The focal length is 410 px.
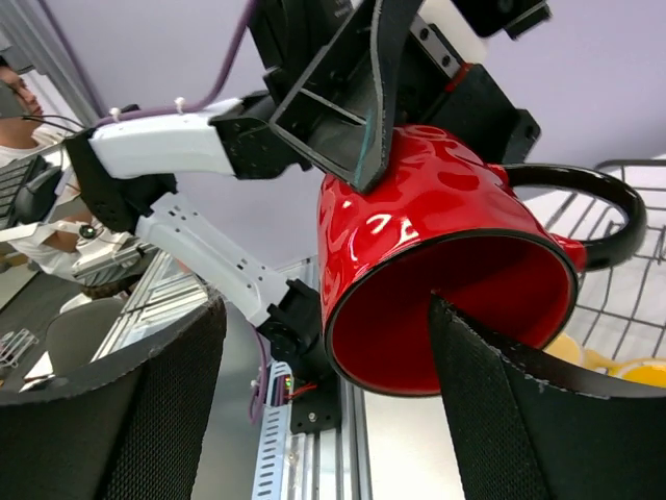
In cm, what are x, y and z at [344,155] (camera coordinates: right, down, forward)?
(0.5, -3.7, 15.9)

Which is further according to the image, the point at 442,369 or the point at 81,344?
the point at 81,344

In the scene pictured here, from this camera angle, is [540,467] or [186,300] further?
[186,300]

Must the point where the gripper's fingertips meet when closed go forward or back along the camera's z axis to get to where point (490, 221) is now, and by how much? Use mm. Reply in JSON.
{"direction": "back", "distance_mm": 32}

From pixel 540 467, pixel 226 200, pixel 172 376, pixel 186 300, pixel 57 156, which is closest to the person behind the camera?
pixel 540 467

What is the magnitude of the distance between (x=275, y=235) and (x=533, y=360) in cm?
78.4

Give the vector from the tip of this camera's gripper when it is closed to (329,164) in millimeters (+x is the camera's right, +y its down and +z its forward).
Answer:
(1, -55, 12)

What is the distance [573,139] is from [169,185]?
2.303ft

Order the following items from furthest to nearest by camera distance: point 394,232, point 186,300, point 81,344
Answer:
1. point 81,344
2. point 186,300
3. point 394,232

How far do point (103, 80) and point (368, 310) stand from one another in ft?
2.282

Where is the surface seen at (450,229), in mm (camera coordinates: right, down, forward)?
(34, -6, 116)

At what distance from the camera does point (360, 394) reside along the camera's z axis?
54.8 centimetres

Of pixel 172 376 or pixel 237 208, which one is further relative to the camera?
pixel 237 208

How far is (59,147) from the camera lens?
691 mm

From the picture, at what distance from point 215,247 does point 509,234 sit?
0.426 meters

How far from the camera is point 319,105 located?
0.616 ft

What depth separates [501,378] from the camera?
8.7 centimetres

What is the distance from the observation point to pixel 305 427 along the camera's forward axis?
1.723ft

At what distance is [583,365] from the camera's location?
1.092ft

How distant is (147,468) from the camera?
8.6 centimetres

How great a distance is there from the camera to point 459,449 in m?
0.115

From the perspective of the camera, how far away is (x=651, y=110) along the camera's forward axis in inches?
28.13

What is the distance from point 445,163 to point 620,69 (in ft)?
2.454

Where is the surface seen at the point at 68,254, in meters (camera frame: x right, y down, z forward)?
(-0.882, 0.014, 1.352)

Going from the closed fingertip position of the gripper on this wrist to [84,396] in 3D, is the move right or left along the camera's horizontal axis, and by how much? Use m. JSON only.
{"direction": "left", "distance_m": 0.040}

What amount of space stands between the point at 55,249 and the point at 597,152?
1548 mm

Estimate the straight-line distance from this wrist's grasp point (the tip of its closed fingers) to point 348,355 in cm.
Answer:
2.3
